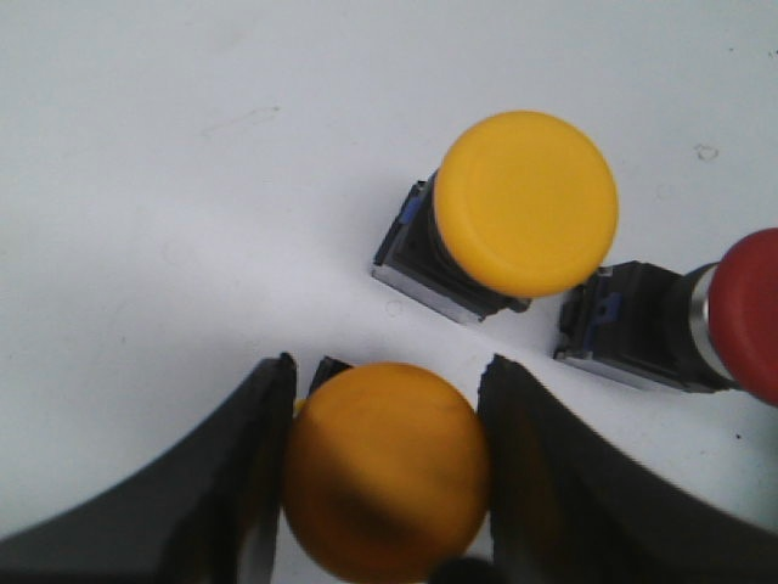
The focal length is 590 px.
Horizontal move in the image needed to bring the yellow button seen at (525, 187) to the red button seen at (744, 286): right.
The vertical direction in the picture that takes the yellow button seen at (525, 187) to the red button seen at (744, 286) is down.
